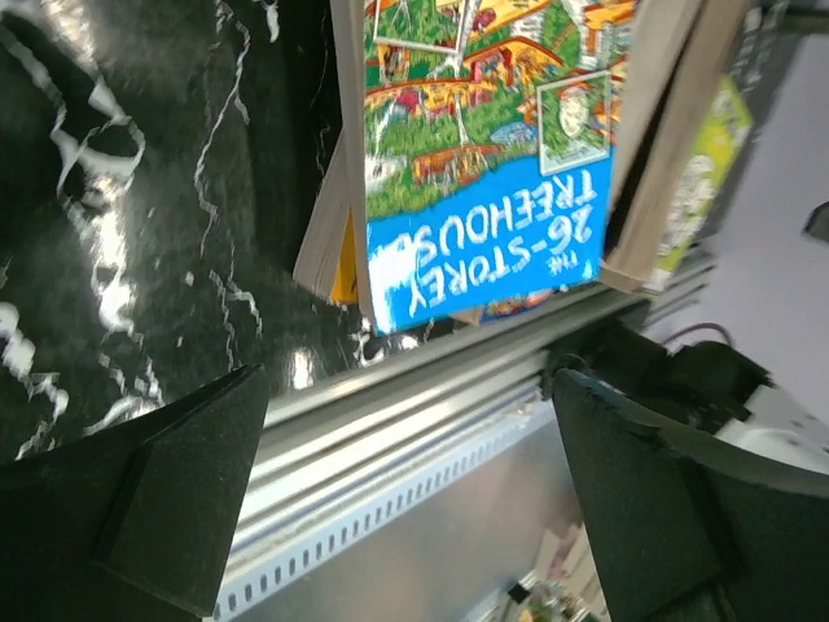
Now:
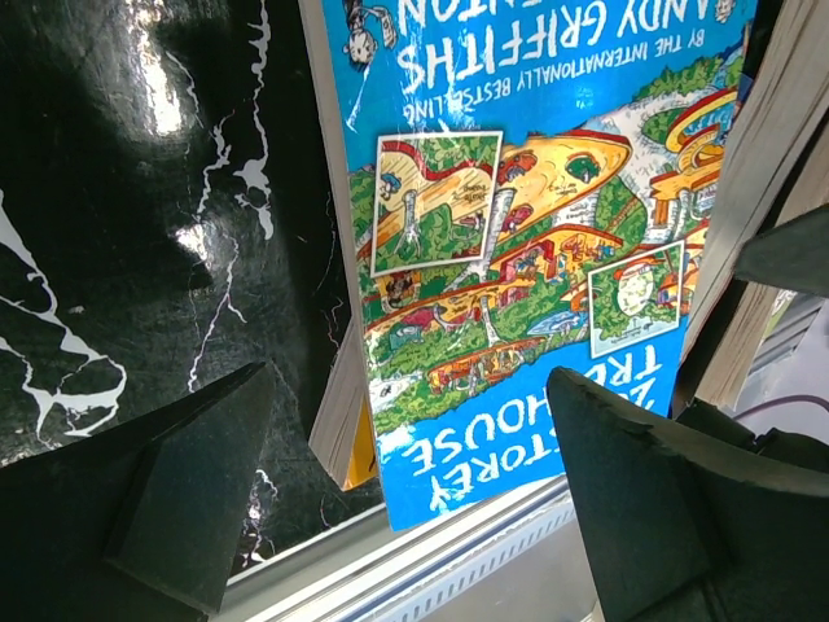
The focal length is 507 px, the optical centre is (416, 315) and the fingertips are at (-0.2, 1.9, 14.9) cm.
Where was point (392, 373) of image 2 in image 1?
[383, 151]
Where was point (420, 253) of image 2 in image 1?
[410, 31]
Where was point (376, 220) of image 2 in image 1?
out of view
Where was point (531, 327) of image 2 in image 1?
[493, 132]
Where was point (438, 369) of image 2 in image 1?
[419, 159]
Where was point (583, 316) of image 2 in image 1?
[533, 130]
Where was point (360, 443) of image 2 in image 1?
[346, 257]
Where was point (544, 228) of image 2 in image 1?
[504, 36]
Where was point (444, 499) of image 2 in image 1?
[421, 304]
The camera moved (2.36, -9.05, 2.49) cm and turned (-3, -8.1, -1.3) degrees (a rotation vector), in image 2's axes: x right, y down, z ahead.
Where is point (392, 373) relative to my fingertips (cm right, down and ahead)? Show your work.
Same point in image 1: (383, 151)
Lens distortion: small
With the camera's turn undone = (383, 151) rotated by (3, 8.1, 1.3) degrees = (459, 121)
Parallax in y = 121 − 373 = -252 px
Pixels from centre = 121 − 315 = -194 px
Depth = (focal length × move down − pixels from centre × move ahead) / parallax = (507 × (-9.05) − (-194) × 2.49) / (-252) = (-4588.35 − (-483.06)) / (-252) = -4105.29 / (-252) = 16.3 cm
Right of the camera = (x − centre x) × depth / focal length = (392 − 416) × 16.3 / 507 = -0.8 cm
Down from the camera = (y − centre y) × depth / focal length = (373 − 315) × 16.3 / 507 = 1.9 cm
From the fingertips = (right, down, depth) − fingertips = (-0.8, 1.9, 16.3) − (-0.2, 1.9, 14.9) = (-0.6, 0.0, 1.4) cm
Between the fingers? maybe
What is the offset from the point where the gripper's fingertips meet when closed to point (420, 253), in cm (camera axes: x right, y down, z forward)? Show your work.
Same point in image 1: (410, 31)
Lens distortion: small
With the camera's turn undone = (410, 31) rotated by (3, 8.1, 1.3) degrees = (490, -7)
Parallax in y = -7 − 253 = -260 px
Pixels from centre = -7 − 315 = -322 px
Depth = (focal length × move down − pixels from centre × move ahead) / parallax = (507 × (-9.05) − (-322) × 2.49) / (-260) = (-4588.35 − (-801.78)) / (-260) = -3786.57 / (-260) = 14.6 cm
Right of the camera = (x − centre x) × depth / focal length = (420 − 416) × 14.6 / 507 = 0.1 cm
Down from the camera = (y − centre y) × depth / focal length = (253 − 315) × 14.6 / 507 = -1.8 cm
From the fingertips = (right, down, depth) − fingertips = (0.1, -1.8, 14.6) − (-0.2, 1.9, 14.9) = (0.3, -3.7, -0.3) cm
Between the fingers? no
